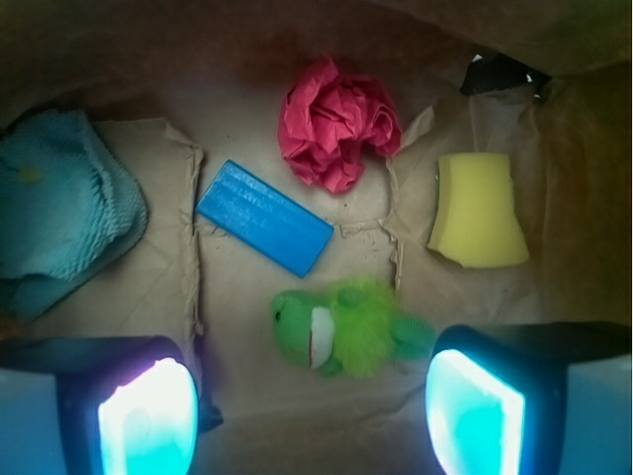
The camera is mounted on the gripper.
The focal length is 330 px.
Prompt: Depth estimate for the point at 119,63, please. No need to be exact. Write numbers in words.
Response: Fourteen centimetres

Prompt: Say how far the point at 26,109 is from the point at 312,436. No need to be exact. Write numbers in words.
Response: Twenty-two centimetres

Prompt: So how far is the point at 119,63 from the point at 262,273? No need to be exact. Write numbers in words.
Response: Twelve centimetres

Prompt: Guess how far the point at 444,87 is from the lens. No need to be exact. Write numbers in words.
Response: Seventeen centimetres

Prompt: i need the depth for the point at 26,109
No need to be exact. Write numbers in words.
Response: Fourteen centimetres

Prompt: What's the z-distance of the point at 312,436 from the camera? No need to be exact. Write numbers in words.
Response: Seventeen centimetres

